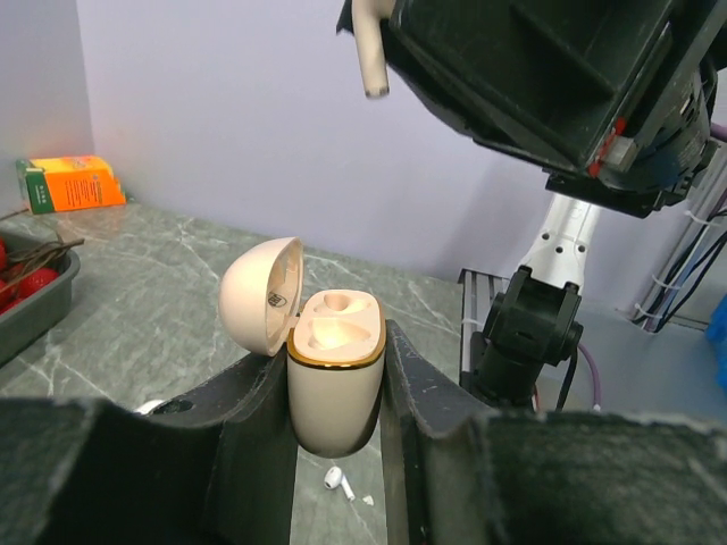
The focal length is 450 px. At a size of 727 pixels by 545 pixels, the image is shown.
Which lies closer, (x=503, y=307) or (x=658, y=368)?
(x=503, y=307)

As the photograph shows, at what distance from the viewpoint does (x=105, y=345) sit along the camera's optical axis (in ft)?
1.576

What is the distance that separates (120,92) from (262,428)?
854mm

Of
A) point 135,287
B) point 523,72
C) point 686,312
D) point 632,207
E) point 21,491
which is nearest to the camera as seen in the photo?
point 21,491

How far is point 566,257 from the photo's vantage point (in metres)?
0.432

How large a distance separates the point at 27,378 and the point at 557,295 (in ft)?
1.695

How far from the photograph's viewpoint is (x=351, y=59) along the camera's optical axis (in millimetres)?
650

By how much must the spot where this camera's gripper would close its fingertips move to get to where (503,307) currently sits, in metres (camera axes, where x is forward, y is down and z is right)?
(0.286, 0.013, 0.145)

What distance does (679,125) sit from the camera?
0.594 ft

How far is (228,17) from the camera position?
663 mm

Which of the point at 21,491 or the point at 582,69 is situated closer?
the point at 21,491

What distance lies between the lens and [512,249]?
73.1cm

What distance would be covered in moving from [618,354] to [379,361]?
2.106 ft

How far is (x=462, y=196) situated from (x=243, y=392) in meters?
0.666

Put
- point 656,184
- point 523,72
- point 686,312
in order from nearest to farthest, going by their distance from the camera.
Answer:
1. point 523,72
2. point 656,184
3. point 686,312

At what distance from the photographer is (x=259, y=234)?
0.811 m

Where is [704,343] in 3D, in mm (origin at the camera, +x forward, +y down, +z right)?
(692, 107, 540)

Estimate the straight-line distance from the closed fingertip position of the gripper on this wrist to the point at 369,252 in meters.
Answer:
0.640

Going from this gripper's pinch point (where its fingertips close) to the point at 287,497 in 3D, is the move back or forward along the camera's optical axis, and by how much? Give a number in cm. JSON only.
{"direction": "back", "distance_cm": 3.7}

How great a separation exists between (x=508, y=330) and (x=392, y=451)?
0.371m

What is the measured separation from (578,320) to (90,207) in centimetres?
82.4

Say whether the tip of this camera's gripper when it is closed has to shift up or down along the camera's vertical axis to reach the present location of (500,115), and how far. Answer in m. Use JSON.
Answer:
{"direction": "up", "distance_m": 0.062}

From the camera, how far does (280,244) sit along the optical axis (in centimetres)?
11.2

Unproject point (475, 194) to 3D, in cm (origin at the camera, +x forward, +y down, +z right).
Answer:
(70.2, -12.7, 17.9)

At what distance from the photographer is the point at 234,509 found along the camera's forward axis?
0.217 feet

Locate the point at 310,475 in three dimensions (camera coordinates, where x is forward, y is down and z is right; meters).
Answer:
(0.386, 0.174, -0.045)

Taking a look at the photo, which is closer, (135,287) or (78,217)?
(135,287)
